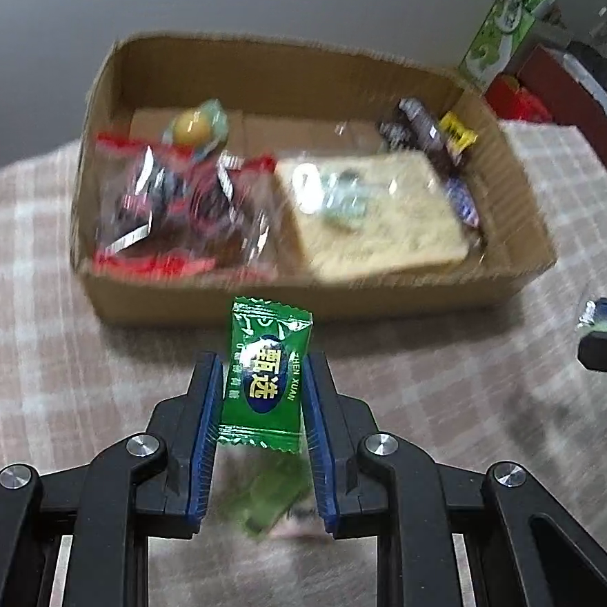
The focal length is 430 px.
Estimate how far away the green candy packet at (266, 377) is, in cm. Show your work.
Real span ~ 4.4 cm
Edge pixels: (259, 446), (274, 302)
Span in pixels = sqrt((274 - 259)**2 + (446 - 302)**2) = 145 px
Distance from the camera = focal length * real span / span in pixels = 430 * 4.4 / 145 = 13.0 cm
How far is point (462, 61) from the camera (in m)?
0.852
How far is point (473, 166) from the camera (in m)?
0.279
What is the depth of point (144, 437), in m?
0.079
